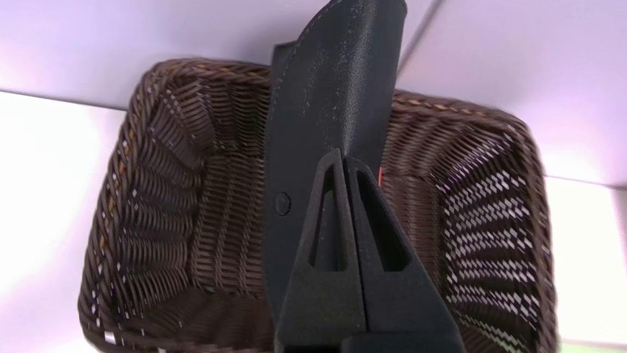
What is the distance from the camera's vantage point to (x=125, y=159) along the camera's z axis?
222 mm

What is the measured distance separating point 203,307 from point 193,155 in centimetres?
12.5

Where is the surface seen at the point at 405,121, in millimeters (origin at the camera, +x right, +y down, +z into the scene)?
(72, -43, 273)

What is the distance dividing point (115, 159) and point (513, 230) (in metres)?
0.280

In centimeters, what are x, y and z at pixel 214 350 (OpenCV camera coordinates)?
(-5.7, 10.0, 20.0)

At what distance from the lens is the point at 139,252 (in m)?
0.233

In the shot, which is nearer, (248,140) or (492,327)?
(492,327)

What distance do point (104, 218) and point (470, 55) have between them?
10.06 inches

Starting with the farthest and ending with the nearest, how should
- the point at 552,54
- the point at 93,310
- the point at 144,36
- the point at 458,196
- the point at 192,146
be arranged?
the point at 458,196 > the point at 192,146 > the point at 144,36 > the point at 552,54 > the point at 93,310

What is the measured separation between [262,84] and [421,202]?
0.188m

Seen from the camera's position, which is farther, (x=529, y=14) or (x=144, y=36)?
(x=144, y=36)

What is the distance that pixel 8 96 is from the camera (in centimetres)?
33.8

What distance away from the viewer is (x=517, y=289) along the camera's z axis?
24.5 cm

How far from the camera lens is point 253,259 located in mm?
300

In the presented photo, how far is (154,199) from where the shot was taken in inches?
9.91

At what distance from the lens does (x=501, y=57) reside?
23.2 cm

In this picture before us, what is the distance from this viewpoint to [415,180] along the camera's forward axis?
13.49 inches

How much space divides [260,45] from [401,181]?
0.182 metres

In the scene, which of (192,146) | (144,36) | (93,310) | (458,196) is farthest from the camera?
(458,196)

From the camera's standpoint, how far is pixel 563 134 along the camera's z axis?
1.012 ft

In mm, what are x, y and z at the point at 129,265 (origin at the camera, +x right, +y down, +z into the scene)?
(-117, 57, 221)

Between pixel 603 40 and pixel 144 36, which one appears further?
pixel 144 36

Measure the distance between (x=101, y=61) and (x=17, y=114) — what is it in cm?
13.0
